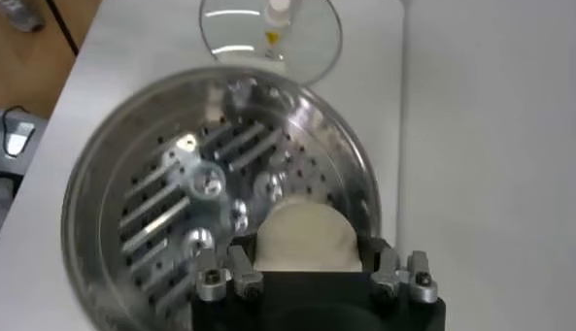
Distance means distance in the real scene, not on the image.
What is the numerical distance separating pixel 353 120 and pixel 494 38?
0.257 m

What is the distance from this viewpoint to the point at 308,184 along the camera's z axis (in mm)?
398

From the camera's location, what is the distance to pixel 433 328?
133 millimetres

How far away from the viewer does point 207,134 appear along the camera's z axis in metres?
0.391

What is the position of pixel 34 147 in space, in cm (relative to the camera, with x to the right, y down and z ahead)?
(-80.1, -5.8, 101.8)

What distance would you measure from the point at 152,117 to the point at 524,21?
0.481m

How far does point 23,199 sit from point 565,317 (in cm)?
67.9

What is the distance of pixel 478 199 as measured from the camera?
42.8 cm

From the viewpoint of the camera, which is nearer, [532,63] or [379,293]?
[379,293]

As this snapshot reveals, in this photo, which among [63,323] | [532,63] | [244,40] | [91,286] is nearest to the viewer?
[91,286]

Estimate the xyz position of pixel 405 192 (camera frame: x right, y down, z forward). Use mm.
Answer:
(217, 50, 592)

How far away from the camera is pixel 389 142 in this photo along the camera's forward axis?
0.624 meters

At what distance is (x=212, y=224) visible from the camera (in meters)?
0.363

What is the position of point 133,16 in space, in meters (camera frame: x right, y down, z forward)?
(-0.282, -0.273, 0.591)

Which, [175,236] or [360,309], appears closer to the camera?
[360,309]

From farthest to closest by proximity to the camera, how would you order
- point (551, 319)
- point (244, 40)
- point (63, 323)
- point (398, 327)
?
point (244, 40) > point (63, 323) > point (551, 319) > point (398, 327)

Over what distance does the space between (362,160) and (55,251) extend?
0.441 metres

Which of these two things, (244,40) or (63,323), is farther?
(244,40)

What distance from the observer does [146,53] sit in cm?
57.3

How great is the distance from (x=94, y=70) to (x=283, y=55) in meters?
0.331

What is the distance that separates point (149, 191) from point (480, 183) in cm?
42.1

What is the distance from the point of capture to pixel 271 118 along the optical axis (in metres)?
0.413

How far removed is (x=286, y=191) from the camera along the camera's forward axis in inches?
15.39
